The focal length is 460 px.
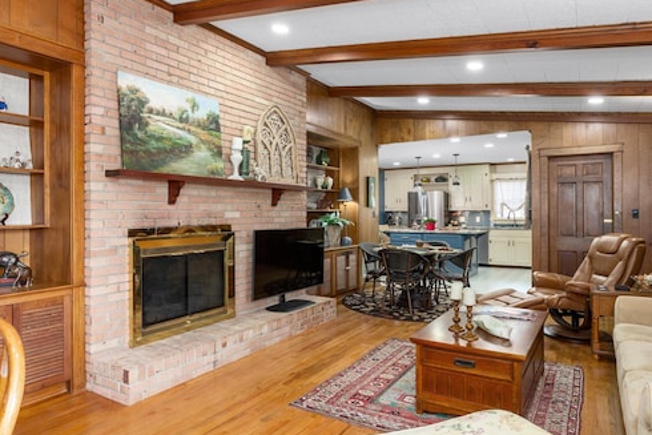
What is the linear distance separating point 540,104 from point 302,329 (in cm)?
418

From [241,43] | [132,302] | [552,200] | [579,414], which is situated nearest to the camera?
[579,414]

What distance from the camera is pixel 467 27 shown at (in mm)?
3588

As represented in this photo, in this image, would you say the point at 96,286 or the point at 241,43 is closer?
the point at 96,286

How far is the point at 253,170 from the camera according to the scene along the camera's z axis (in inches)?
176

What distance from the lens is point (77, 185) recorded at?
3.09 meters

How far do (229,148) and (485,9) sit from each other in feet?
7.97

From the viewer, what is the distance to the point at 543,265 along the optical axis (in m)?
6.49

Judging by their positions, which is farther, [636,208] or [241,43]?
[636,208]

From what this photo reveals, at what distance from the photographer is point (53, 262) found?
3.18 meters

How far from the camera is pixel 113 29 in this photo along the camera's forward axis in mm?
3259

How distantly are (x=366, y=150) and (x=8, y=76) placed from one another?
4899 millimetres

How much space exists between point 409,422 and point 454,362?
437 millimetres

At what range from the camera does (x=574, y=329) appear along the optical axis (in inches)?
176

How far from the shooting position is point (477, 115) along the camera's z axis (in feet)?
22.2

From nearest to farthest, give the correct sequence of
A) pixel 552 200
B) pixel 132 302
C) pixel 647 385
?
pixel 647 385 → pixel 132 302 → pixel 552 200

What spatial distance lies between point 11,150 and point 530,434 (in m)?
3.54

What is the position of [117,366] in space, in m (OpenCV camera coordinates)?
(-1.34, 0.96, 2.98)

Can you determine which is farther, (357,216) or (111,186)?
(357,216)

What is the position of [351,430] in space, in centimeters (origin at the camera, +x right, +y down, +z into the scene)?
(15, 120, 260)

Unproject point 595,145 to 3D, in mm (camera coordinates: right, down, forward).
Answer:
(3629, -966, 6146)

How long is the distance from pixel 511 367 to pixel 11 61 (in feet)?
11.9

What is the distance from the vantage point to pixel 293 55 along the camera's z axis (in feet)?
14.9
